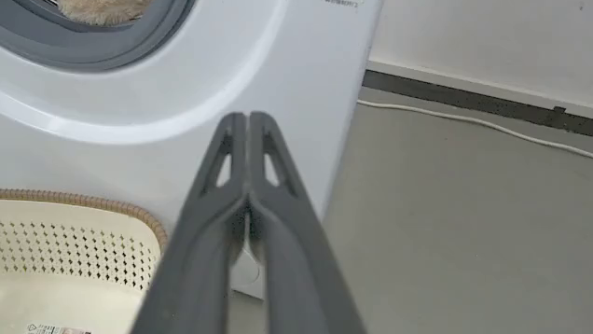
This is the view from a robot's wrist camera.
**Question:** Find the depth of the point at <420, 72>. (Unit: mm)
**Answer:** 947mm.

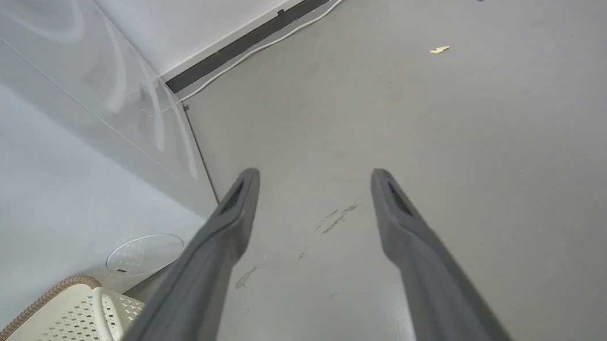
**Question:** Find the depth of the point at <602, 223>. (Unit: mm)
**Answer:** 376mm.

